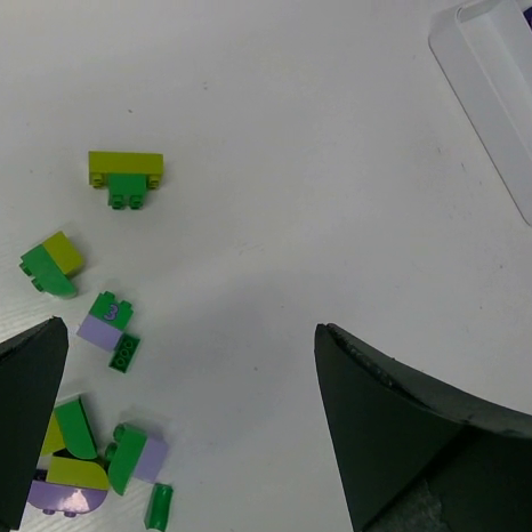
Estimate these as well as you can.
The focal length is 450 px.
**Question:** To be placed on the purple lego seen at (x=154, y=453), does the purple brick seen at (x=96, y=331) have to go down or up in the frame?
**Answer:** down

**Question:** Looking at this photo, which direction (right or left) should the gripper shift to line up with the purple lego seen at (x=154, y=453)?
**Answer:** left

**Question:** To line up with the gripper, should the purple brick seen at (x=96, y=331) travel right or left across the picture?
**Answer:** right

